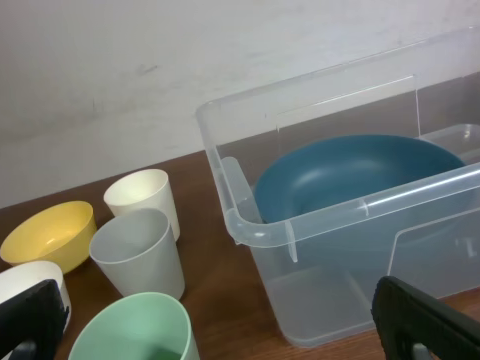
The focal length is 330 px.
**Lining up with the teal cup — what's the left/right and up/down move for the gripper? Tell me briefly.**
About 0.059 meters to the left and 0.127 meters down.

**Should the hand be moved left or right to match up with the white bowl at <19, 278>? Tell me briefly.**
Left, I think.

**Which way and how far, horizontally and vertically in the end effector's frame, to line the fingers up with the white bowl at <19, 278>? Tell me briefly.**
Move 0.224 meters to the left and 0.182 meters down.

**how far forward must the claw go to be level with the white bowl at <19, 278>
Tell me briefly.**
Roughly 0.201 meters ahead of the tips.

